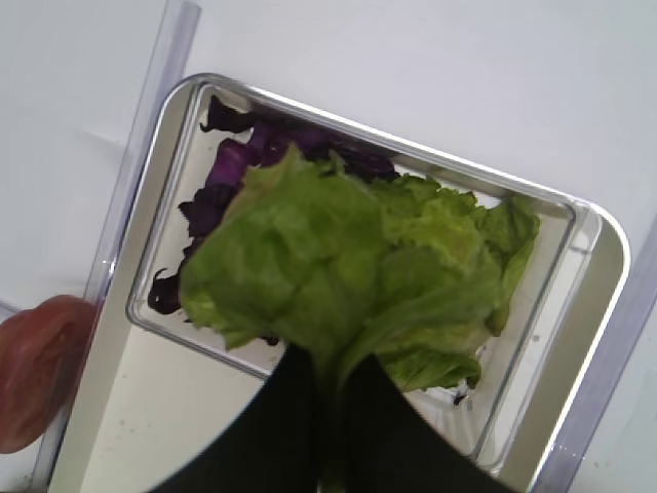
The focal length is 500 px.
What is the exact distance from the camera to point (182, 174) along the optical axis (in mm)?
304

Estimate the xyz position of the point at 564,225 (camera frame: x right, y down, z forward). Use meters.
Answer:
(0.118, -0.003, 0.256)

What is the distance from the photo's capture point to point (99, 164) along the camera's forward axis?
317 millimetres

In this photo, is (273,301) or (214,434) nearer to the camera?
(273,301)

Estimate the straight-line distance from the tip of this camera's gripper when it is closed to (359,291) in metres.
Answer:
0.030

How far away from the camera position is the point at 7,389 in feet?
0.896

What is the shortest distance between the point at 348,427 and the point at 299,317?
0.89 inches

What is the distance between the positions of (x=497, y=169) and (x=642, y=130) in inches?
2.85

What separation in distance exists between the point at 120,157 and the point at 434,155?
0.192 metres

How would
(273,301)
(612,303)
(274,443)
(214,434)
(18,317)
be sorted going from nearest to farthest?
1. (274,443)
2. (273,301)
3. (612,303)
4. (18,317)
5. (214,434)

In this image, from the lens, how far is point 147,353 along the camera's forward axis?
1.060 feet

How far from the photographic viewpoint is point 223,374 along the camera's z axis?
0.313 metres

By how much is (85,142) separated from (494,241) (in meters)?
0.254

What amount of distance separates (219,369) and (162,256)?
0.078 m

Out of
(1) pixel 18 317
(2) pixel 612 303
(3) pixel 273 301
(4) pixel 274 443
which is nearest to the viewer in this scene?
(4) pixel 274 443

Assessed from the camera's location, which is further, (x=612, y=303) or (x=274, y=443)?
(x=612, y=303)

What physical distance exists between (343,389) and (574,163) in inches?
8.78

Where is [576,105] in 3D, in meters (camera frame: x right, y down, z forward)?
(0.127, -0.065, 0.262)

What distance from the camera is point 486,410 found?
25.0cm

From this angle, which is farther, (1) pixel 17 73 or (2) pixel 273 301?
(1) pixel 17 73

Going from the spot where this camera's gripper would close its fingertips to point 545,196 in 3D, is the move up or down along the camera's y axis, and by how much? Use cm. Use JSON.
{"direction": "up", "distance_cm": 4.9}

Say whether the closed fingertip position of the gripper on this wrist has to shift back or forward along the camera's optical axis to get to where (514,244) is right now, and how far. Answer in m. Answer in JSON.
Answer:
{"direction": "forward", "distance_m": 0.138}

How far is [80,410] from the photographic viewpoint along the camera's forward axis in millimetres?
314

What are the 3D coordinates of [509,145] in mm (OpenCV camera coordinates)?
(96, -46, 270)

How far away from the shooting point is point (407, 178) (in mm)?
273

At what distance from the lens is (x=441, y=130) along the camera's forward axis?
0.276 metres

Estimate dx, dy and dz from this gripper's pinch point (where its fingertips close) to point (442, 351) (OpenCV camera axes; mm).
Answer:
(59, 30, 144)
